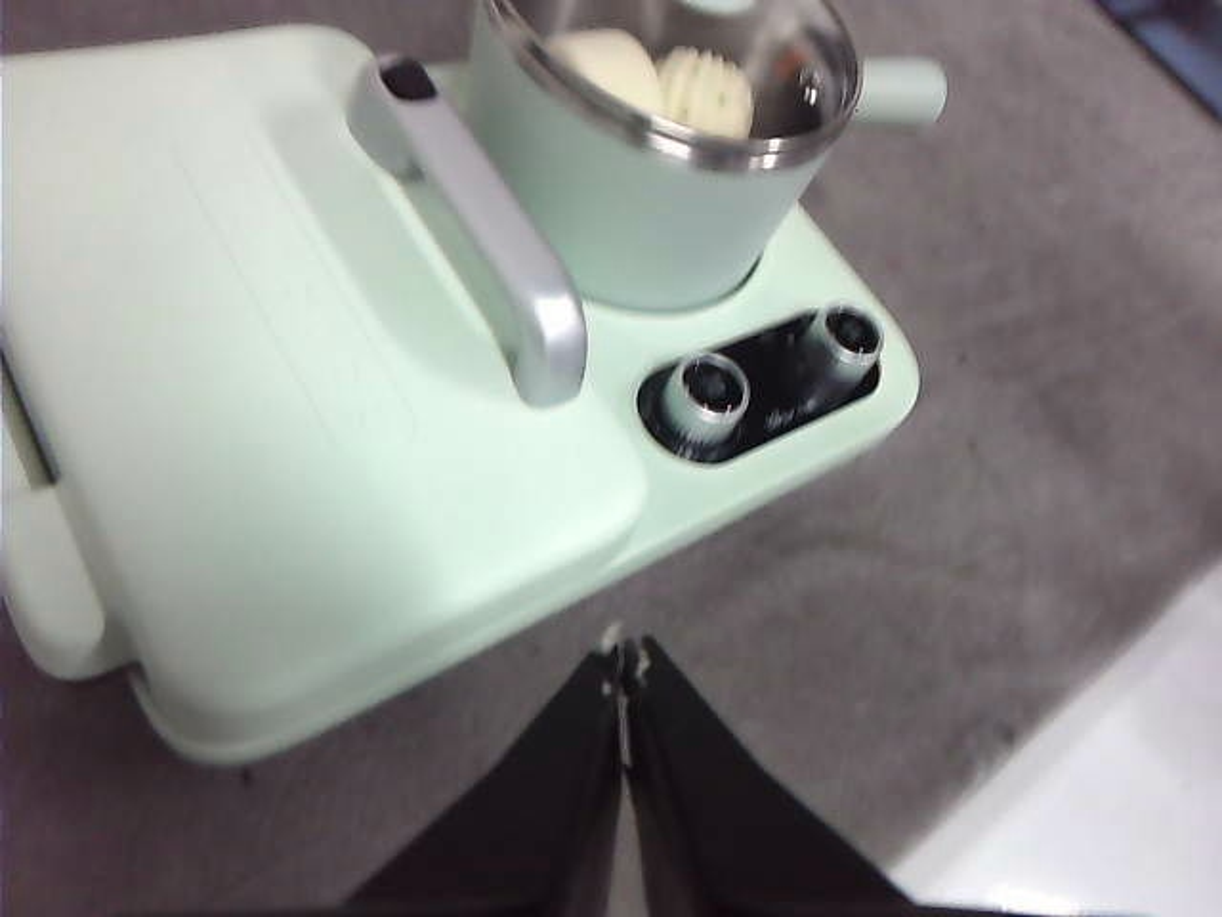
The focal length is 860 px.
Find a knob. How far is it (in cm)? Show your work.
Location: (707, 396)
Edge pixels: (681, 436), (728, 359)
Span in the image = √((728 − 681)² + (436 − 359)²) = 90 px
True span ≈ 3.8 cm
Distance from the camera = focal length × true span ÷ span in the image = 860 × 3.8 ÷ 90 = 36.3 cm
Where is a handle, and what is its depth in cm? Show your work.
Location: (401, 119)
Edge pixels: (370, 62), (579, 389)
Span in the image = √((579 − 370)² + (389 − 62)²) = 388 px
True span ≈ 13.9 cm
Distance from the camera = focal length × true span ÷ span in the image = 860 × 13.9 ÷ 388 = 30.8 cm
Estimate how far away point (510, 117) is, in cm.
33.1
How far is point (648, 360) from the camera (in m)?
0.368
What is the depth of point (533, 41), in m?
0.308
